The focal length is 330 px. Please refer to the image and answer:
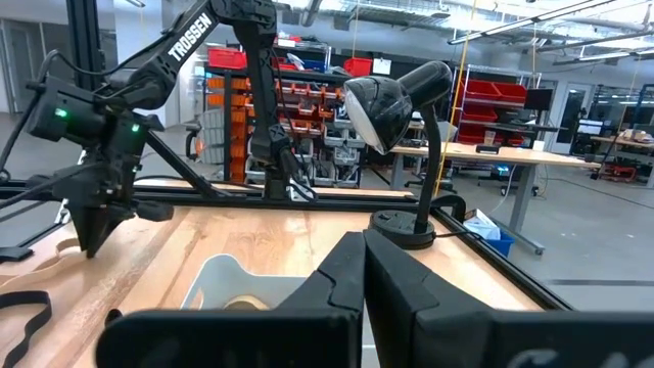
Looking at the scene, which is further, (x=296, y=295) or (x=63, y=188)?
(x=63, y=188)

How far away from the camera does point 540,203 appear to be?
393.5 centimetres

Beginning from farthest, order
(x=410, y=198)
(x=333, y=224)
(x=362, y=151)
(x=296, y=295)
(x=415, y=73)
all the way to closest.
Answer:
(x=362, y=151), (x=410, y=198), (x=333, y=224), (x=415, y=73), (x=296, y=295)

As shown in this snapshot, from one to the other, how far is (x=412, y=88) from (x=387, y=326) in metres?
0.466

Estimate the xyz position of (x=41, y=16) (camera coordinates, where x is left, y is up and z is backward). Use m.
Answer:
(3.743, 2.191, -4.275)

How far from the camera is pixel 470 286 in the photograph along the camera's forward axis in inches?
18.74

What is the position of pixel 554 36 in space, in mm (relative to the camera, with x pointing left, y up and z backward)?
(-3249, 2146, -4720)

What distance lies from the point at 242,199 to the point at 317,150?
173.4 cm

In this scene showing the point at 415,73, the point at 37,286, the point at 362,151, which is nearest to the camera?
the point at 37,286

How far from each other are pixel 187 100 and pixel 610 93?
623.6 cm

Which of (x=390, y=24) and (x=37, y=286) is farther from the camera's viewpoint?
(x=390, y=24)

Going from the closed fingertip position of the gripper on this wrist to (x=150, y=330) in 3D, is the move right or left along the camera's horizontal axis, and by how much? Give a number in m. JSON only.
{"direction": "left", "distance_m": 0.029}

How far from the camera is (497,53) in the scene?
4.969m

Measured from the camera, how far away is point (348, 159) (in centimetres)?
233.3

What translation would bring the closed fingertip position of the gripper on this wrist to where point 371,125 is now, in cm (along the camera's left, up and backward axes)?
(-5.0, 10.4, -36.1)

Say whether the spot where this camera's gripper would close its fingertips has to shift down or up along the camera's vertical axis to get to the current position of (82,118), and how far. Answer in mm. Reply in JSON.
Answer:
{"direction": "up", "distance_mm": 102}

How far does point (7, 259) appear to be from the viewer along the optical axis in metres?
0.434

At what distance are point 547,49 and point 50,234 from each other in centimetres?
607.9

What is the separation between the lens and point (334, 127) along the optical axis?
2308 mm

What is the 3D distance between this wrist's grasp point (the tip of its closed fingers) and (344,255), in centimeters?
2.7

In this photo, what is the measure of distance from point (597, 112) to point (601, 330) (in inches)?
252.73

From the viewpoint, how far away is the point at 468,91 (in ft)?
11.989

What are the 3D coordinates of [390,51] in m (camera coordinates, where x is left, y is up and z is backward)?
(-0.914, 1.969, -4.865)

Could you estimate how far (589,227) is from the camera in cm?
329.1

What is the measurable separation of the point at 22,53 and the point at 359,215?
5853 mm

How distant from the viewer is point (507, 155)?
2521 millimetres

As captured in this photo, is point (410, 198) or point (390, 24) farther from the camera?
point (390, 24)
